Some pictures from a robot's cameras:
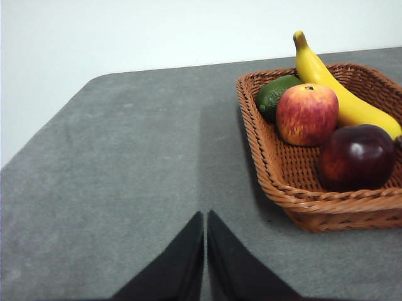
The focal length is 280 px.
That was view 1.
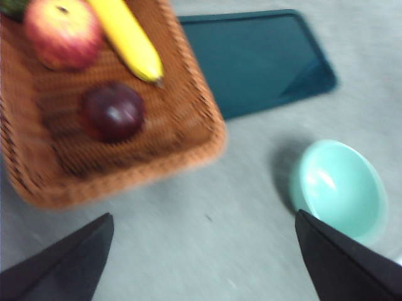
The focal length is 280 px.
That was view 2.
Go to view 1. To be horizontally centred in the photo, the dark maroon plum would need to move left.
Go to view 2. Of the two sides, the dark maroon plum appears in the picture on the left.
